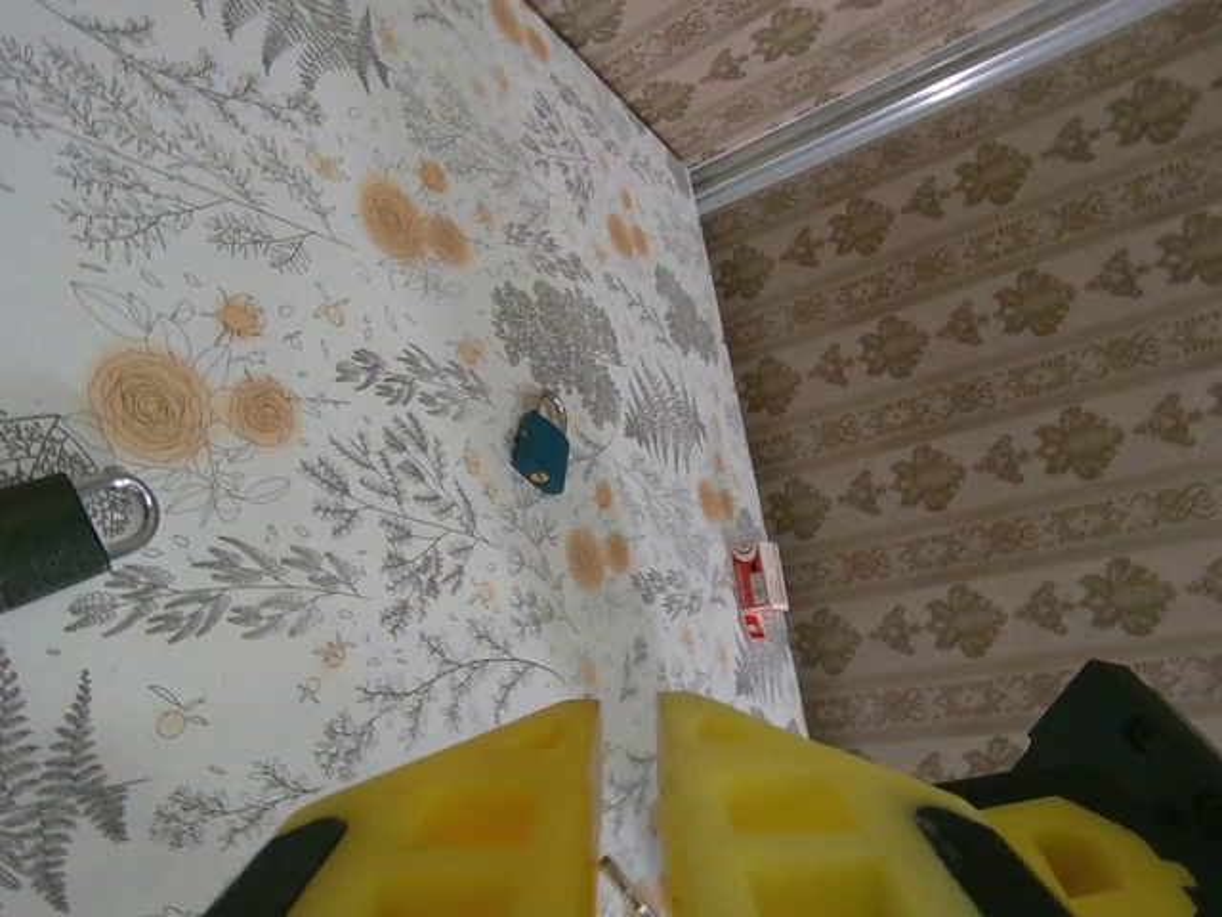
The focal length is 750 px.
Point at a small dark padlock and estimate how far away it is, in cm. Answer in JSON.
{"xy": [52, 549], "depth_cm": 20.2}
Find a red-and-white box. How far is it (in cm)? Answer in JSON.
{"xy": [757, 558], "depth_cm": 64.5}
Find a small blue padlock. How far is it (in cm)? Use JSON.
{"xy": [541, 447], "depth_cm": 42.4}
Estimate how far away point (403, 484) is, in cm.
34.1
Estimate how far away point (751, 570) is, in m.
0.646
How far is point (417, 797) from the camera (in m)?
0.070
